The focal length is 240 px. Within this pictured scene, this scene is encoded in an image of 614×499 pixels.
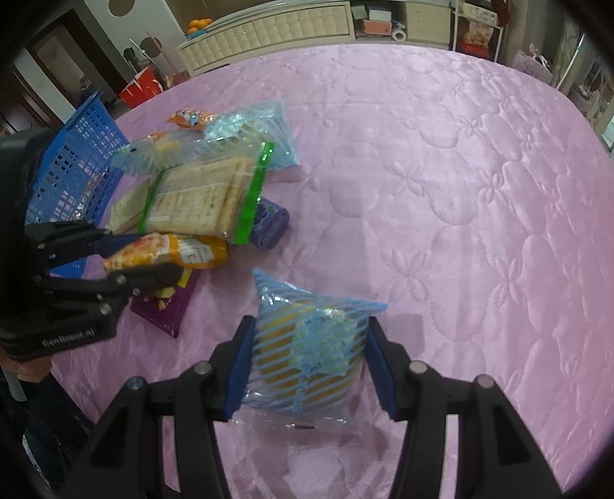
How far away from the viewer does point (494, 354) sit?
105 mm

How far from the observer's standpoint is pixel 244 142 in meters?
0.171

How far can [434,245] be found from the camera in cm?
14.1

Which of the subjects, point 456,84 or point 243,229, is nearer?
point 243,229

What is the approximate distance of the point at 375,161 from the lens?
0.177 meters

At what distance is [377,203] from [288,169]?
7.9 cm

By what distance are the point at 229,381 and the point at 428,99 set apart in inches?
11.32

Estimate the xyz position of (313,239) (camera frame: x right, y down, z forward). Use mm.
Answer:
(4, -7, 162)

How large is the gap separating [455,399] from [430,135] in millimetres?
202

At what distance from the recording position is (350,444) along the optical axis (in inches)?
4.14

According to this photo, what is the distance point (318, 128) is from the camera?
0.207 m

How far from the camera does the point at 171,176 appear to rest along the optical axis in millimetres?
177

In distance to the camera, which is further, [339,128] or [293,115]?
[293,115]

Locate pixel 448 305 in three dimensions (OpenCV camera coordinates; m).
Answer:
(0.086, 0.033, 0.125)

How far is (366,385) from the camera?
0.389ft

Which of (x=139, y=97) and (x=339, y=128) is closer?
(x=339, y=128)

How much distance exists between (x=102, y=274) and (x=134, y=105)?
1.713m

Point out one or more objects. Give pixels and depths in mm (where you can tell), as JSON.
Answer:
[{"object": "cracker pack", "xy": [198, 199], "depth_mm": 153}, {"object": "orange bag", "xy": [170, 253], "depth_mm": 136}, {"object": "basket", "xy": [75, 160]}]
